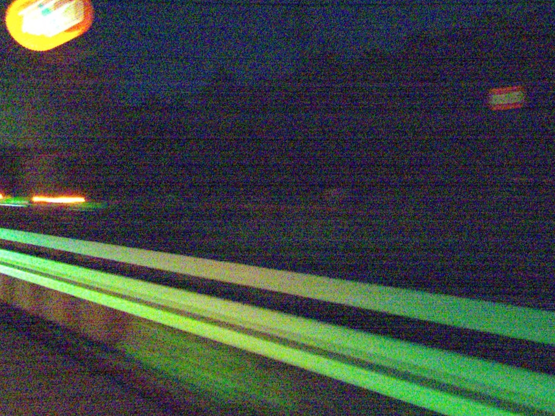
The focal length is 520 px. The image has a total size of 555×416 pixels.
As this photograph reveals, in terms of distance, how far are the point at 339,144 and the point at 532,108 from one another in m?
12.8

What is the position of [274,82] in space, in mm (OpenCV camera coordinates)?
(-278, -10576, 45182)

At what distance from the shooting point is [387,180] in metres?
32.6

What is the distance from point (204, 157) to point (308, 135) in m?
15.3

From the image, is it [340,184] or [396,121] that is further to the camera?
[340,184]

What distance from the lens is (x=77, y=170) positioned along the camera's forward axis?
227ft

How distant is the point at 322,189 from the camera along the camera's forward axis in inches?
1465

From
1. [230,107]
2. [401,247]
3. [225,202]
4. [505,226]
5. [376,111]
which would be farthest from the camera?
[230,107]

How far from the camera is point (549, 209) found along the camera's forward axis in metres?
23.1

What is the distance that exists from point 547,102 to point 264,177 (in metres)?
21.2

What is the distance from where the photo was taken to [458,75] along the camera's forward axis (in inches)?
1411

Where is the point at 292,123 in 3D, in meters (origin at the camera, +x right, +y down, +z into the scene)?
(1.19, -6.08, 38.33)

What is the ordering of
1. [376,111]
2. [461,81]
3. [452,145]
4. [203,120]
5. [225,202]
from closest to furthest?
[452,145] → [376,111] → [461,81] → [225,202] → [203,120]

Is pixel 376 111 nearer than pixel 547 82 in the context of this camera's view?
No

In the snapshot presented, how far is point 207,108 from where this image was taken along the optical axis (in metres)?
49.6

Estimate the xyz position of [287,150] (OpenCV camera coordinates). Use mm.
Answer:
(775, -4148, 39064)

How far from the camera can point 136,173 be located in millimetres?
56080

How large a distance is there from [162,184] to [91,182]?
16209mm

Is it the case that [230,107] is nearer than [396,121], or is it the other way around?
[396,121]

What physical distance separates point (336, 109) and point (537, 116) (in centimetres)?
1566

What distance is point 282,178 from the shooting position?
40077 millimetres

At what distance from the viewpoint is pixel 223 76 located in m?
50.6

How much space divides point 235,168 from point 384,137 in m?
15.5
